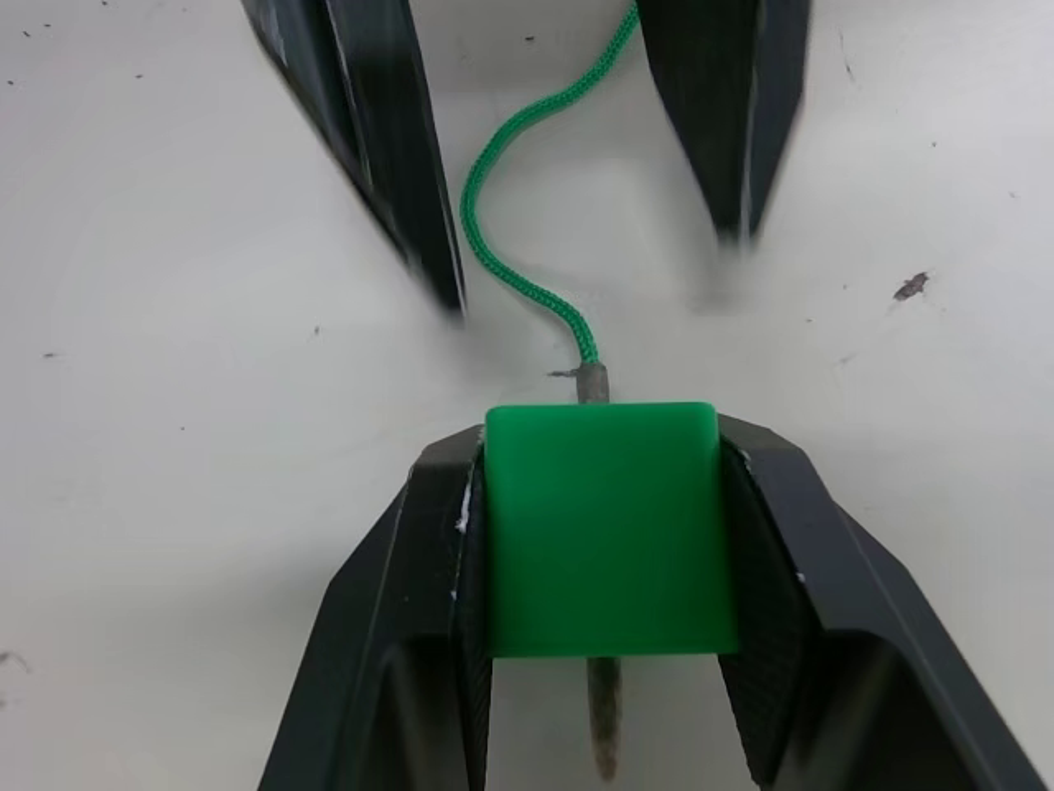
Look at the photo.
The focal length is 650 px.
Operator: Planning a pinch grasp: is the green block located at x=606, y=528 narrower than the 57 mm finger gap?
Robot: yes
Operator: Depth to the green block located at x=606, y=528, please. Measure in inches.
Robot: Around 3.0 in.
